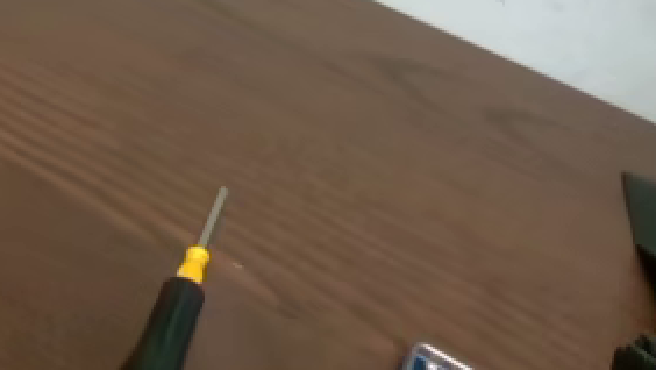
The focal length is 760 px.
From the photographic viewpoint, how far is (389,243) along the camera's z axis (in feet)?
1.291

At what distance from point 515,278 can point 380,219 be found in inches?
2.95

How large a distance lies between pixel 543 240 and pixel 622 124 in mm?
196

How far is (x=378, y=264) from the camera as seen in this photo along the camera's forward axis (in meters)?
0.379

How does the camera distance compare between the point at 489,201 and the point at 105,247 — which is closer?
the point at 105,247

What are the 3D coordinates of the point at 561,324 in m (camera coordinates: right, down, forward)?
(0.113, 0.067, 0.393)

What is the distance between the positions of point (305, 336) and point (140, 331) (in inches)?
2.77

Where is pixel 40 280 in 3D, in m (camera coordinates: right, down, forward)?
(-0.116, 0.038, 0.299)

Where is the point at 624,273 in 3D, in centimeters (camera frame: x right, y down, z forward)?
(16.3, 4.8, 44.5)

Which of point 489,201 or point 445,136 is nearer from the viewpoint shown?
point 489,201

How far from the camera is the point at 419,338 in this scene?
352 millimetres

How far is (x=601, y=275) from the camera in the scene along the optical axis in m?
0.437

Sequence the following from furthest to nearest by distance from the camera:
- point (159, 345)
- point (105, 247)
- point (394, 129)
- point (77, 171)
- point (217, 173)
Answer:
point (394, 129), point (217, 173), point (77, 171), point (105, 247), point (159, 345)

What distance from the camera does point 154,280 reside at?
320mm

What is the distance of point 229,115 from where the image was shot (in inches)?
16.81

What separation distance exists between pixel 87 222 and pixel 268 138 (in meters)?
0.126

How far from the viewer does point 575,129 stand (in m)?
0.559

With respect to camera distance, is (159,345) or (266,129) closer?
(159,345)

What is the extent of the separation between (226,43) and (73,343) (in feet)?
0.835

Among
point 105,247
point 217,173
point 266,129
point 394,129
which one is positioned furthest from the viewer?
point 394,129

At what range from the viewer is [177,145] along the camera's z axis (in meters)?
0.392

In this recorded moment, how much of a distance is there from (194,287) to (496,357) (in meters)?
0.145

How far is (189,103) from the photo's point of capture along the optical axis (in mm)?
423
